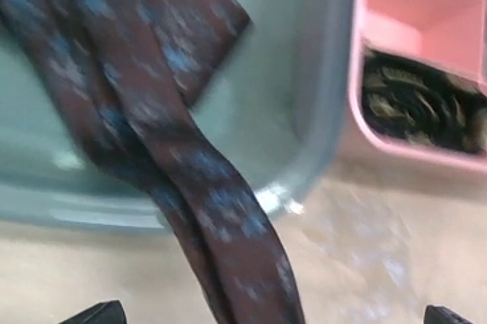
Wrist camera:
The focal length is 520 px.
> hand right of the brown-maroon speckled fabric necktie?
Yes.
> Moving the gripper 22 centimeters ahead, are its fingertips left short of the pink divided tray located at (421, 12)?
Yes.
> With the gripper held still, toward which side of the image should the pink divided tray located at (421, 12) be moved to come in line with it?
Left.
